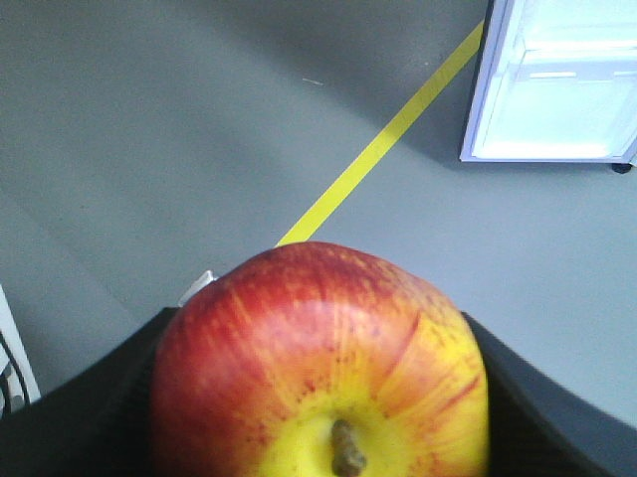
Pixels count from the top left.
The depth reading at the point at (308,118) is 5 feet.
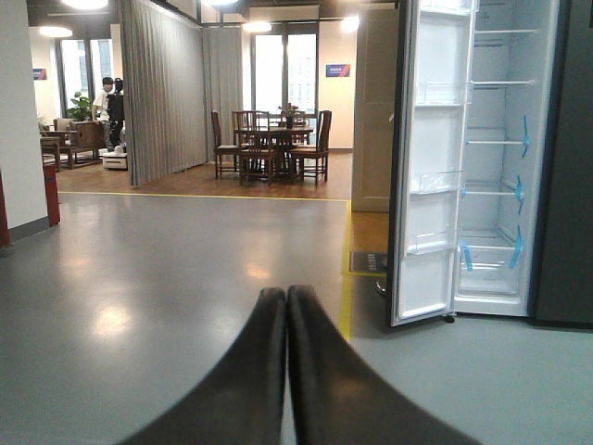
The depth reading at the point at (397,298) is 7 feet.
